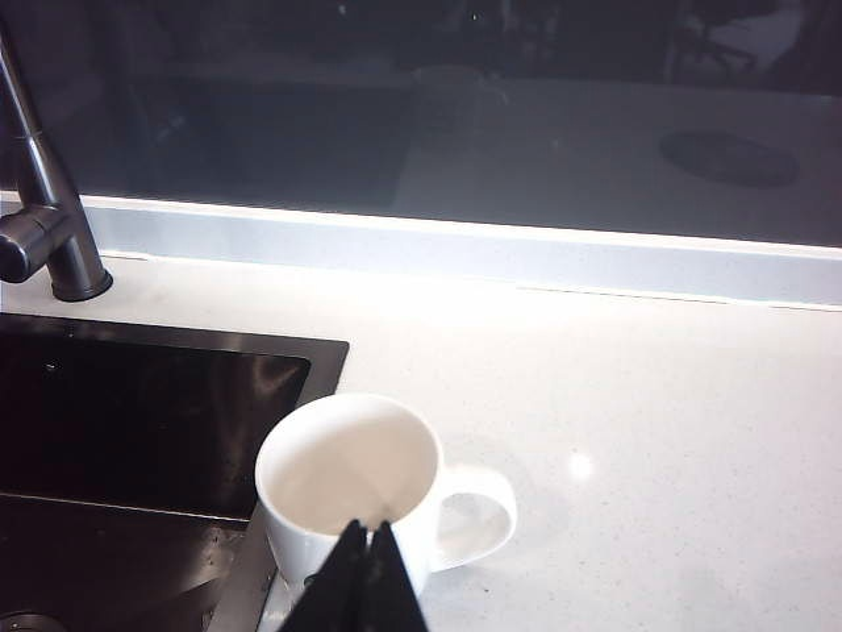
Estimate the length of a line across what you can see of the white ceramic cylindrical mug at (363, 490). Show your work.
Physical size ~ 12.3 cm
Edges: (257, 483), (515, 502)
Apparent size = sqrt((515 - 257)**2 + (502 - 483)**2) = 259 px
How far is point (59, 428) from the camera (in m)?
0.406
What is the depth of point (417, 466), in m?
0.297
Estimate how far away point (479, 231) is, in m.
0.537
